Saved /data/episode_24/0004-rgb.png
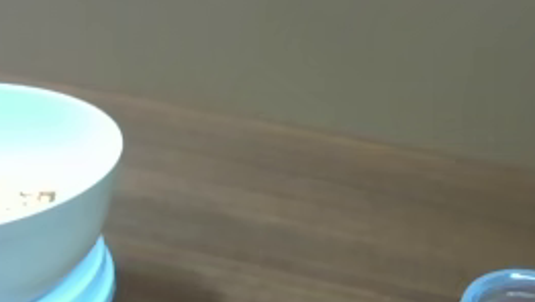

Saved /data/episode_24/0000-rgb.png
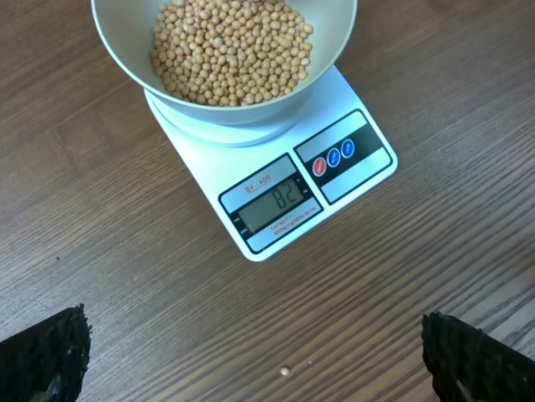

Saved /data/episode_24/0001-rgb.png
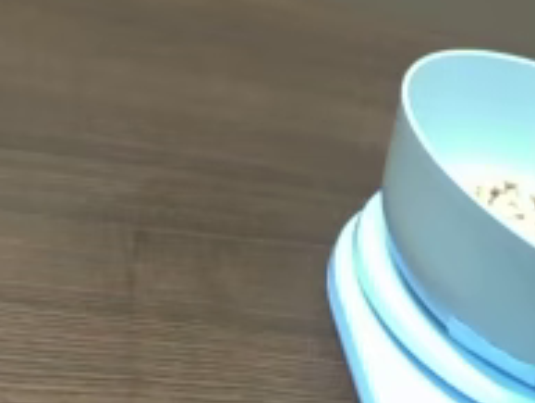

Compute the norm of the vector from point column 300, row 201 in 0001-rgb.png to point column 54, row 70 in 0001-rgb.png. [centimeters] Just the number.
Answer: 14.4
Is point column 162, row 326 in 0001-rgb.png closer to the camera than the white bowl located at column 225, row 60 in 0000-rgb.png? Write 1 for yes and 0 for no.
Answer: 0
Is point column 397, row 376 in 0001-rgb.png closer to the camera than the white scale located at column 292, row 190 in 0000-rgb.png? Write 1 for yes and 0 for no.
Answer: 0
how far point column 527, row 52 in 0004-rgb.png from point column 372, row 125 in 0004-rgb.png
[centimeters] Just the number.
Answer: 16.0
